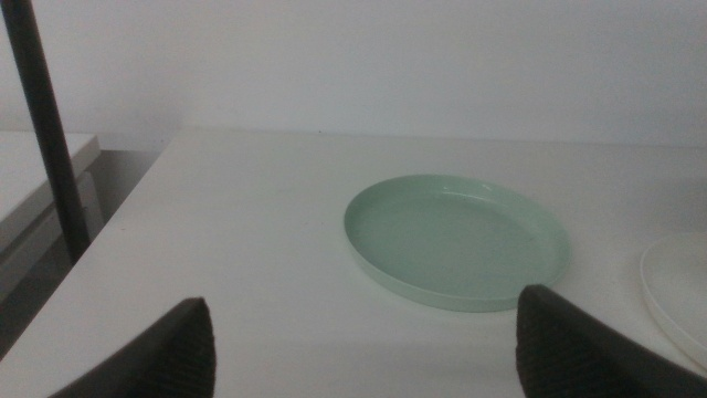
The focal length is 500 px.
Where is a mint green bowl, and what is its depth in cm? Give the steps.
Position in the image: (455, 241)
Edges: (345, 225), (568, 262)
Span in pixels = √((568 - 345)² + (262 - 225)²) = 226 px
Real span ≈ 18.0 cm
Distance from the camera = focal length × real span / span in pixels = 500 × 18.0 / 226 = 39.8 cm
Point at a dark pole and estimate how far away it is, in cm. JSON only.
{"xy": [20, 23], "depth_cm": 33.7}
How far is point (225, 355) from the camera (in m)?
0.310
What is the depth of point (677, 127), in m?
0.626
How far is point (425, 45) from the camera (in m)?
0.573
